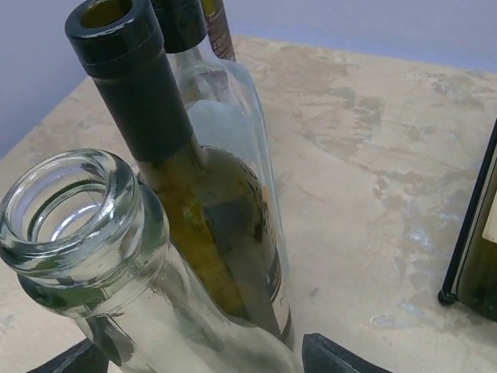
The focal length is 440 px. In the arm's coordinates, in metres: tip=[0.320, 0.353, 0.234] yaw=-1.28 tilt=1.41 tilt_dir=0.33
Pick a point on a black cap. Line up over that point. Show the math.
Black cap: at (114, 34)
Where the gripper would land: (205, 342)
Gap right in the picture: about -0.008 m
Gap up in the picture: about 0.067 m
Picture right, in the arm's axes = (cos(yaw), sin(yaw)) = (cos(-1.28), sin(-1.28)) = (0.287, -0.958)
Picture up, in the arm's axes = (-sin(yaw), cos(yaw)) = (0.958, 0.287)
Move = gap right * picture right + gap up * picture up = -0.008 * (0.287, -0.958) + 0.067 * (0.958, 0.287) = (0.062, 0.027) m
Target = tip + move = (0.320, 0.353) + (0.062, 0.027) = (0.382, 0.380) m
Length of the move = sqrt(0.062^2 + 0.027^2) = 0.068 m
Lined up before moving (within 0.02 m)? 0.068 >= 0.02, so no
